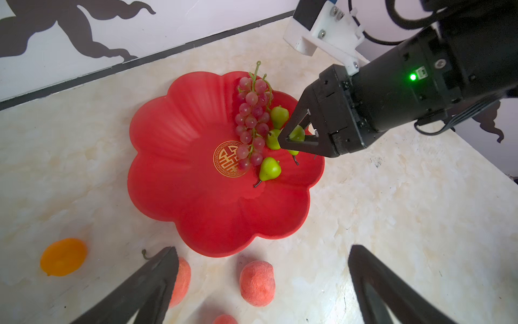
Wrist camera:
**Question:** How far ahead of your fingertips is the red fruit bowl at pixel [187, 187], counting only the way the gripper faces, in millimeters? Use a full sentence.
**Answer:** The forward offset of the red fruit bowl at pixel [187, 187] from the gripper's fingertips along the gripper's axis is 139 millimeters.

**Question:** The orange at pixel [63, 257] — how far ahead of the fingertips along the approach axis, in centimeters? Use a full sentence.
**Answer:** Ignoring sideways offset, the orange at pixel [63, 257] is ahead of the fingertips along the gripper's axis by 5.4 centimeters.

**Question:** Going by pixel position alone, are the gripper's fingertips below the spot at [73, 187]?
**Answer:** Yes.

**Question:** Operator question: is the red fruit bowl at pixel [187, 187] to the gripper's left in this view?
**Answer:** Yes

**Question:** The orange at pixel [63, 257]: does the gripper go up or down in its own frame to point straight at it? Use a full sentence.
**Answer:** In the end effector's frame, the vertical direction toward the orange at pixel [63, 257] is down.

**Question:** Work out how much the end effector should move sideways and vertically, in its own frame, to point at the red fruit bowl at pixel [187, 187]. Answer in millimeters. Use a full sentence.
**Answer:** To line the gripper up with the red fruit bowl at pixel [187, 187] in its own frame, it should move 97 millimeters left and 60 millimeters down.

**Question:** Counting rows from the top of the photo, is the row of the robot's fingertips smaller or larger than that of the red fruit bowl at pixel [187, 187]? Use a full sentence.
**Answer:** The row number is larger for the robot's fingertips.

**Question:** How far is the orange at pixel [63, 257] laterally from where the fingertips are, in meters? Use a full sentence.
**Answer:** The horizontal offset in the image from the tool tip to the orange at pixel [63, 257] is 0.189 meters left.

